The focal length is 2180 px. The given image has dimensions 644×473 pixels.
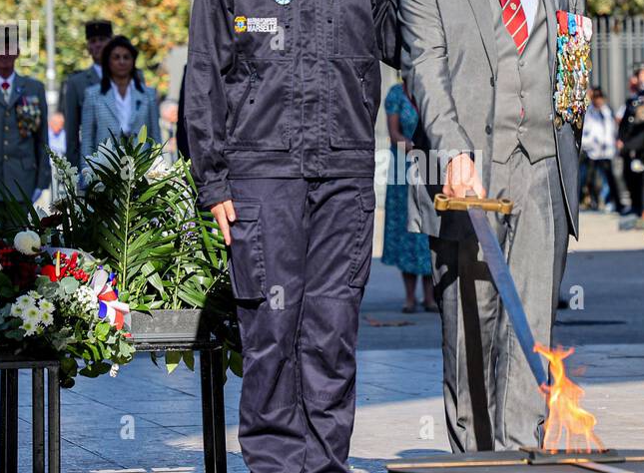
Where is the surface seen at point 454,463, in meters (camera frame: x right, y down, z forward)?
(0.31, 0.54, 5.13)

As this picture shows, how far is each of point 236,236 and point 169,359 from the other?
1120 mm

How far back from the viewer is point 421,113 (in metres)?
6.30

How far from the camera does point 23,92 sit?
15.0 metres

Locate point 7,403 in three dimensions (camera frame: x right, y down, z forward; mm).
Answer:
(-1126, 600, 7891)

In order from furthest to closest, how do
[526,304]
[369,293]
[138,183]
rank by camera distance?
1. [369,293]
2. [138,183]
3. [526,304]

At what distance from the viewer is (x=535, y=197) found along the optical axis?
6.33 meters

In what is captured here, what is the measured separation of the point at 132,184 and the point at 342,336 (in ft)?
4.32

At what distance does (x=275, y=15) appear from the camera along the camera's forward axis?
6.63 meters

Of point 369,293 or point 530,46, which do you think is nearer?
point 530,46

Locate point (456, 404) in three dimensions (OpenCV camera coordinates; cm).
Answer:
(40, 50, 645)

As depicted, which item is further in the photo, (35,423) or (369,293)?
(369,293)

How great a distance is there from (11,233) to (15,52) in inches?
346

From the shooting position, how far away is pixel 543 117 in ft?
20.9

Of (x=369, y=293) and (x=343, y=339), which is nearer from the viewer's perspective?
(x=343, y=339)

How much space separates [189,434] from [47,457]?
1992 mm

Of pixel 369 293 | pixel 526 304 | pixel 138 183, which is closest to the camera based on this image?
pixel 526 304

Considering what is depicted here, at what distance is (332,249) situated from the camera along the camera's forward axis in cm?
665

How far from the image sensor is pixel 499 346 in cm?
642

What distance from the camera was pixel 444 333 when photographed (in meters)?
6.47

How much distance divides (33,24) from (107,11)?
16.7ft

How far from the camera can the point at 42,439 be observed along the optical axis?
735cm

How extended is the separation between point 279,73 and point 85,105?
8046mm
